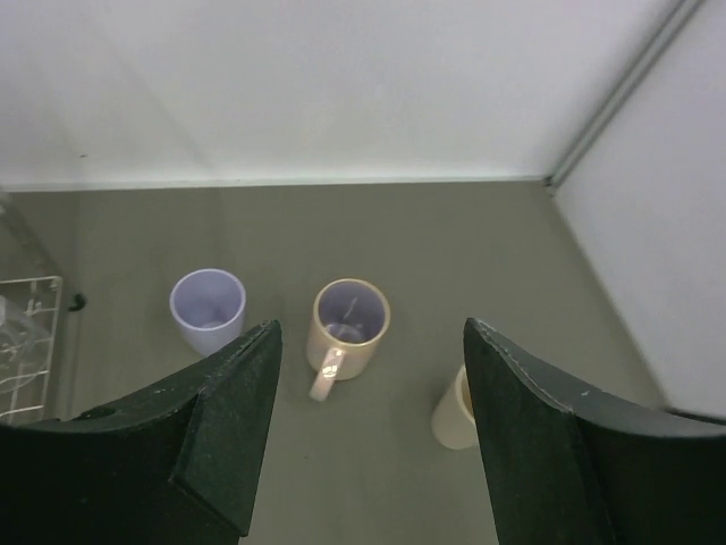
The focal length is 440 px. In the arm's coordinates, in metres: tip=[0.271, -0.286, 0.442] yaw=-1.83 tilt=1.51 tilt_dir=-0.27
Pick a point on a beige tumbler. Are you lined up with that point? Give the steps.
Beige tumbler: at (454, 412)
Spot straight below the gripper: (280, 515)
Error right in the image ≈ 0.168 m
Error up in the image ≈ 0.094 m
Image right, in the arm's axes = (cos(yaw), sin(yaw)) = (cos(-1.83), sin(-1.83)) = (-0.256, -0.967)
Image up, in the arm's axes = (-sin(yaw), cos(yaw)) = (0.967, -0.256)
Move = error right · image right + error up · image up = 0.168 · (-0.256, -0.967) + 0.094 · (0.967, -0.256) = (0.048, -0.187) m
New position = tip + move = (0.271, -0.286) + (0.048, -0.187) = (0.319, -0.473) m
Distance to move = √(0.048² + (-0.187)²) = 0.193 m
Lined up (within 0.02 m)? 0.193 ≥ 0.02, so no
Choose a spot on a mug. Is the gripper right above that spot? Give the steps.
Mug: at (349, 327)
Spot straight below the gripper: (280, 515)
Error right in the image ≈ 0.060 m
Error up in the image ≈ 0.216 m
Image right, in the arm's axes = (cos(yaw), sin(yaw)) = (cos(-1.83), sin(-1.83)) = (-0.256, -0.967)
Image up, in the arm's axes = (-sin(yaw), cos(yaw)) = (0.967, -0.256)
Move = error right · image right + error up · image up = 0.060 · (-0.256, -0.967) + 0.216 · (0.967, -0.256) = (0.194, -0.113) m
New position = tip + move = (0.271, -0.286) + (0.194, -0.113) = (0.465, -0.399) m
Distance to move = √(0.194² + (-0.113)²) = 0.225 m
Lined up (within 0.02 m)? 0.225 ≥ 0.02, so no
